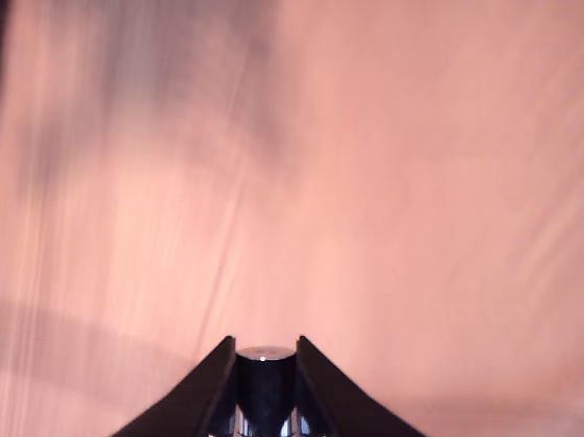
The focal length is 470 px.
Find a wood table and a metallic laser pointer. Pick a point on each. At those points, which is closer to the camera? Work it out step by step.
Wood table: pixel (386, 208), depth ≈ 24.9 cm
Metallic laser pointer: pixel (263, 417), depth ≈ 11.3 cm
Comparison: 11.3 < 24.9
Closer to the camera: metallic laser pointer
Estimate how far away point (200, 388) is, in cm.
9.9
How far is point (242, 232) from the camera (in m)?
0.242
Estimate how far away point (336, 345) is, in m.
0.230
